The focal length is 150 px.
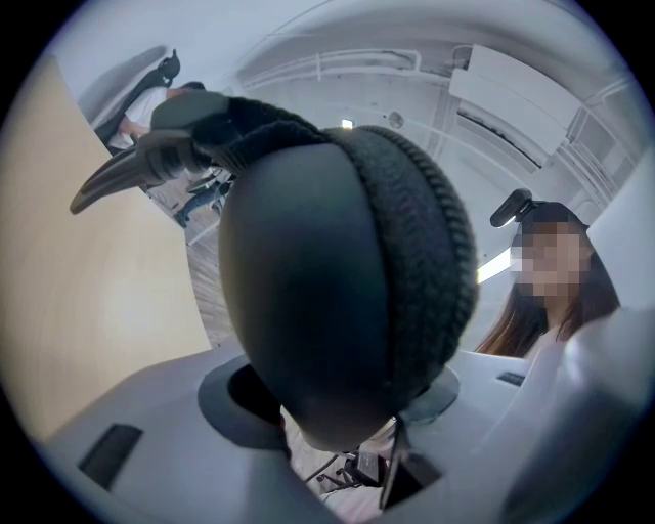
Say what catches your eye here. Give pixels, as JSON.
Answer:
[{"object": "case", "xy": [329, 287]}]

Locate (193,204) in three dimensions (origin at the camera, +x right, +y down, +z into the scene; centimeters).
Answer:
(-210.3, -87.4, 190.3)

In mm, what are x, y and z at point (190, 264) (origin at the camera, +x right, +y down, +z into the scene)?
(-1805, 62, 1647)

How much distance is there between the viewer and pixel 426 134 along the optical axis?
4.860ft

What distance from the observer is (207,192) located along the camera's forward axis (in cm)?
193.8

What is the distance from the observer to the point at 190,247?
1.869 meters

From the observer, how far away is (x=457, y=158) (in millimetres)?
1391

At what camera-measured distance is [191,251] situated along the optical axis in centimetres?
185.2

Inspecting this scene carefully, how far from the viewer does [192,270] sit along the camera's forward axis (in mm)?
1611

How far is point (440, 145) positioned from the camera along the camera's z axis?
4.733ft

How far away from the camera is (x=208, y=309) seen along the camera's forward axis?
1461 millimetres
